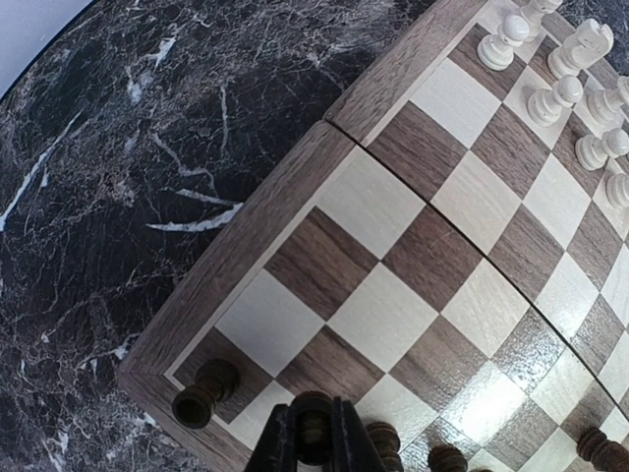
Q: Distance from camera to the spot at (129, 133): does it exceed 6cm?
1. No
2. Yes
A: 2. Yes
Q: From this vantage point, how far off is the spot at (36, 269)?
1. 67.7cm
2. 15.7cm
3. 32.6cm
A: 2. 15.7cm
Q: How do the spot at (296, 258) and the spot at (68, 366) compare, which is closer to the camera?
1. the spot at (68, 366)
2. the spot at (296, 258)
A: 2. the spot at (296, 258)
